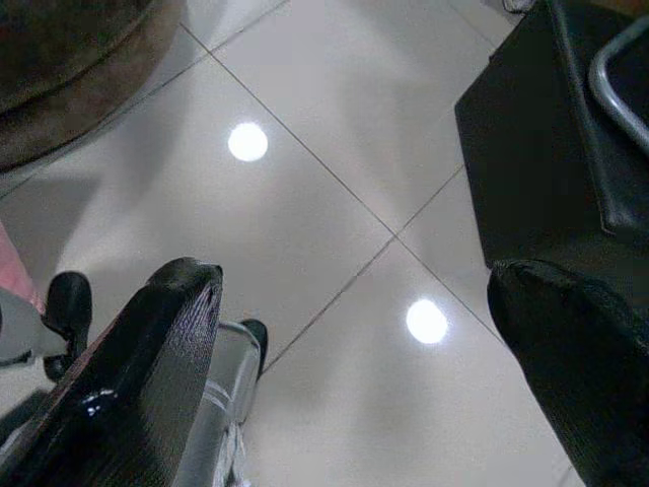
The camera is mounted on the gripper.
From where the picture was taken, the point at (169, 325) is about 0.068 metres away.
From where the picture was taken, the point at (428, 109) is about 0.902 metres away.
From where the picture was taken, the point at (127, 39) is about 0.659 metres away.
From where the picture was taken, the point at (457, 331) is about 0.785 metres away.
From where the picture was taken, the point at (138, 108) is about 0.813 metres away.
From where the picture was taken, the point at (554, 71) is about 0.639 metres away.
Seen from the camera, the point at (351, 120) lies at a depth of 0.871 metres.
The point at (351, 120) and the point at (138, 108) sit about 0.431 metres from each other.
